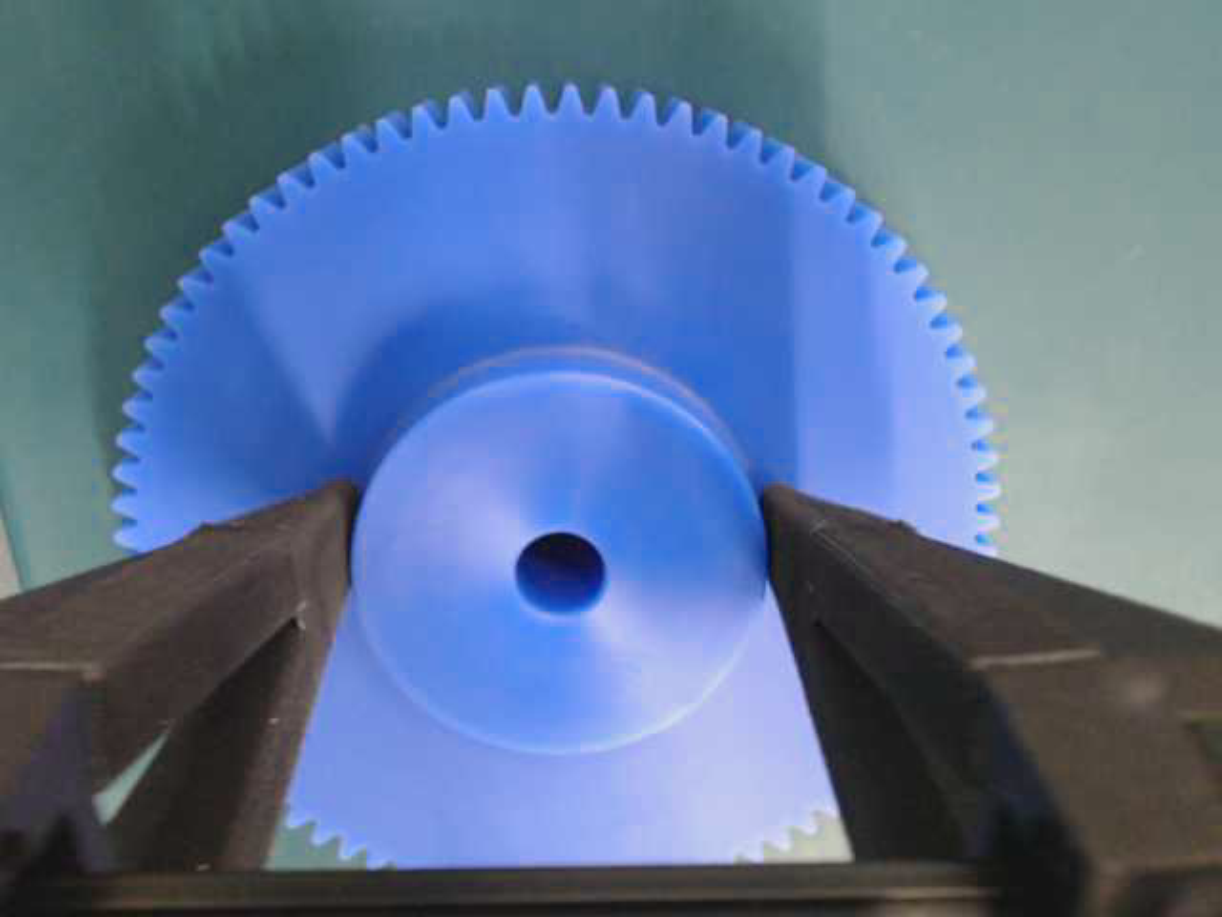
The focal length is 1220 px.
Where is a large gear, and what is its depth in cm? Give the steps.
Location: (560, 251)
Edge pixels: (118, 481), (993, 469)
Size in the image = sqrt((993 - 118)**2 + (481 - 469)**2) = 875 px
True size ~ 12.3 cm
Distance from the camera = focal length * true size / size in the image = 1220 * 12.3 / 875 = 17.1 cm
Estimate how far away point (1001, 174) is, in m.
0.173
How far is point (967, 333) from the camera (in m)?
0.181
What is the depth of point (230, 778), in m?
0.130
